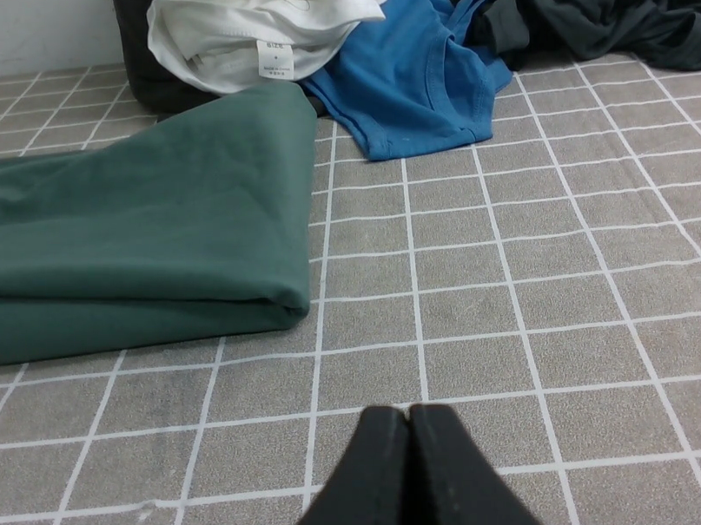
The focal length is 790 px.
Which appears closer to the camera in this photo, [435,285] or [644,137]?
[435,285]

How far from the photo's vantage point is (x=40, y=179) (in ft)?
1.66

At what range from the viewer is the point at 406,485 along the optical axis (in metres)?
0.09

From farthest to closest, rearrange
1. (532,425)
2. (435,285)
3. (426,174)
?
(426,174) → (435,285) → (532,425)

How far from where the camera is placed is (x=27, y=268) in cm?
39.5

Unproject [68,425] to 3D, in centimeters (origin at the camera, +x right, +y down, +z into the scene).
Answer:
(-12.5, 7.3, 35.8)

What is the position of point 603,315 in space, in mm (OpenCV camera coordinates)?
(121, 25, 372)

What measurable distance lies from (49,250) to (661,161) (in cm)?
36.3

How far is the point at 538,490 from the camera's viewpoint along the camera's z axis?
29.6cm

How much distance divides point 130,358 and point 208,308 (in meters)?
0.04

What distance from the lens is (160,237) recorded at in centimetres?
41.7

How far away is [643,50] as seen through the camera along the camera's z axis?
24.84 inches

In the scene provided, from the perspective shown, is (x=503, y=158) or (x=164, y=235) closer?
(x=164, y=235)

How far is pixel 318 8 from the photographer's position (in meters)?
0.57

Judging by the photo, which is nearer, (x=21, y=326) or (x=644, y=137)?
(x=21, y=326)

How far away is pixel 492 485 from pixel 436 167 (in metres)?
0.44

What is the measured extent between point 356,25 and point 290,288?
0.916 ft

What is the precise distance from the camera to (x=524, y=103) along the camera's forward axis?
586 millimetres

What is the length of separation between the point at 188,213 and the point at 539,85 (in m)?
0.32

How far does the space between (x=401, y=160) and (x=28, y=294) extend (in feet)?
0.83

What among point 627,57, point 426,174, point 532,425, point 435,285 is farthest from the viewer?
point 627,57

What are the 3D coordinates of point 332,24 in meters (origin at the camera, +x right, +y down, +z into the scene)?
(-0.013, -0.171, 0.566)

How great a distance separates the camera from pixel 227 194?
1.452ft
